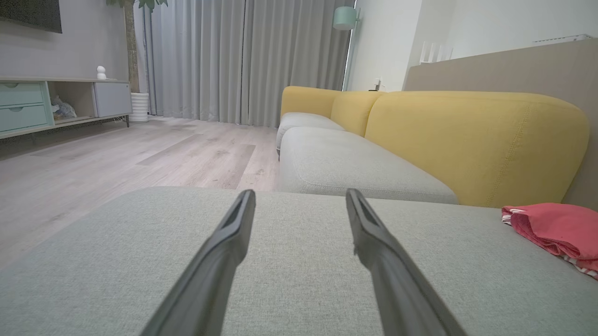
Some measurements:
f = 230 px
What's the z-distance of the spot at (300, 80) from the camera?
3.50 m
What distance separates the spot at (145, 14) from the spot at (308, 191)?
3.92 m
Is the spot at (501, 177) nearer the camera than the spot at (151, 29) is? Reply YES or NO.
YES
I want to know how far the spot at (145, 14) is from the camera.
3.01 m
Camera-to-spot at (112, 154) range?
1.65 m
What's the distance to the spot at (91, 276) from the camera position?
0.23 m
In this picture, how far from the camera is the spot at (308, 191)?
0.66 m
